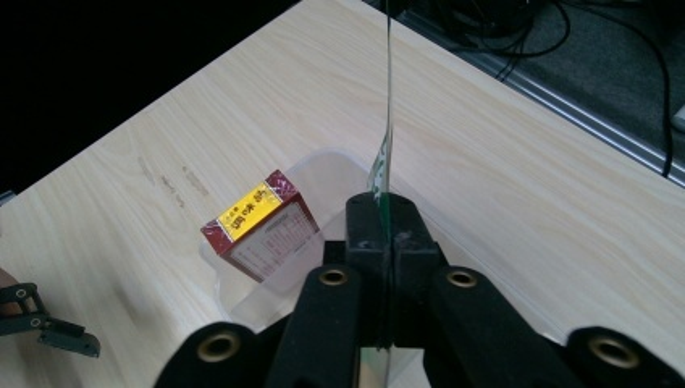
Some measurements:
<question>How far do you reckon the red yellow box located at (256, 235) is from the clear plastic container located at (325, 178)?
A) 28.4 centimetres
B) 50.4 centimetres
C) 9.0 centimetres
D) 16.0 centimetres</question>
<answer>C</answer>
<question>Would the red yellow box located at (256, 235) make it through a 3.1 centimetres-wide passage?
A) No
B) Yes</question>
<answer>A</answer>
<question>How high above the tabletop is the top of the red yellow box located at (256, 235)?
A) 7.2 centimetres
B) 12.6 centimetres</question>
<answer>B</answer>
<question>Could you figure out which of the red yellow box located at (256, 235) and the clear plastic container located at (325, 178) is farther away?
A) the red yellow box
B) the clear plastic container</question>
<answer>B</answer>
